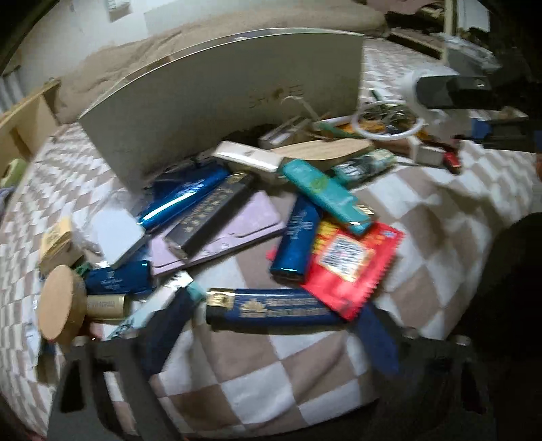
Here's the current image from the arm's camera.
Q: Which one is more in the foreground, pixel (265, 178) or pixel (389, 91)?
A: The closer one is pixel (265, 178).
Q: Check whether the camera can see a checked bedspread. (Y/N)
A: Y.
Q: Locate a navy box and estimate the distance from the camera (inches).
A: (271, 310), 4 inches
